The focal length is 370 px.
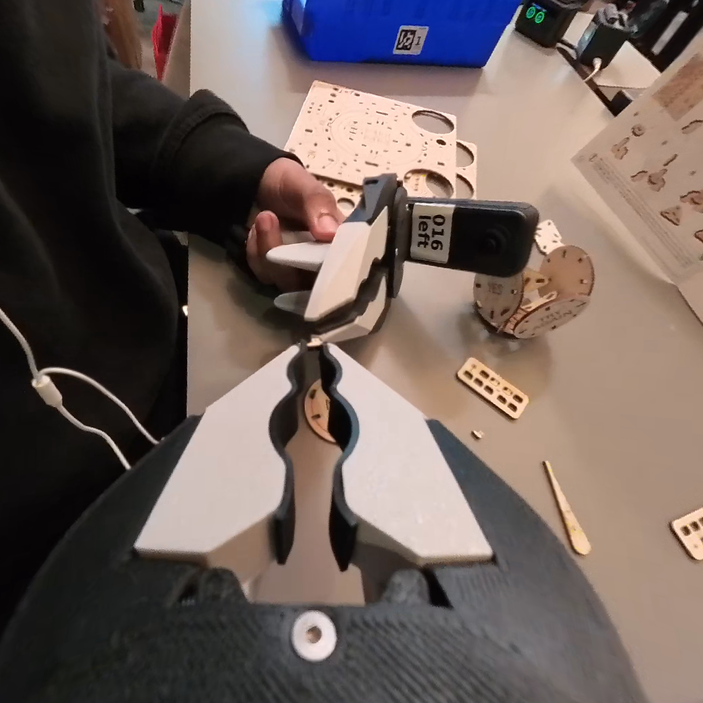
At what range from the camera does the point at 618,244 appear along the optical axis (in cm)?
43.4

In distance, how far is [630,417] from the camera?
1.022ft

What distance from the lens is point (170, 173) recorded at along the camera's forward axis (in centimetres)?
28.6

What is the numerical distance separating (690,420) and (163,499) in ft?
1.306

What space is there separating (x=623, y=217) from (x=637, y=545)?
0.338 meters

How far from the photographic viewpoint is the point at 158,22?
1.360 metres

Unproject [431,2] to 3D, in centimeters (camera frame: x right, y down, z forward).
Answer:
(9.1, -41.9, 50.1)

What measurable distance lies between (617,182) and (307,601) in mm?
500

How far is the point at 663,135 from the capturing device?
410mm

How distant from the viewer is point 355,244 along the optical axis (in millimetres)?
183

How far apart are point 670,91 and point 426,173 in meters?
0.225

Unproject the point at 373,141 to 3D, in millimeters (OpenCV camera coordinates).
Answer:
(19, -226, 432)

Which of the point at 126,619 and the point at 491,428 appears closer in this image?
the point at 126,619

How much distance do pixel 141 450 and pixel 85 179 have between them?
0.159 meters

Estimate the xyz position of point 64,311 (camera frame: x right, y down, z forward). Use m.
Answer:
(-0.153, -0.020, 0.184)

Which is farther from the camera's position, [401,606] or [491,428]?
[491,428]

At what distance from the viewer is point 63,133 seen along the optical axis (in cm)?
18.2

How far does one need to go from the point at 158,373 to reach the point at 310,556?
153 mm

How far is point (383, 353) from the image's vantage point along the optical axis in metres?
0.294

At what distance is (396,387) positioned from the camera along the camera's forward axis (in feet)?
0.917
